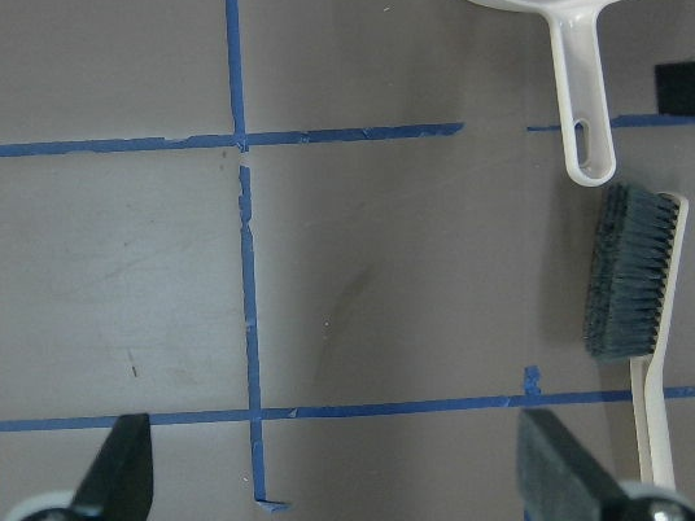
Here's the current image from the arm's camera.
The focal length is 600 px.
Teleop here, how wide is the handle at (578, 70) so I can set the jaws?
36 mm

The length of the handle at (578, 70) is what?
128 mm

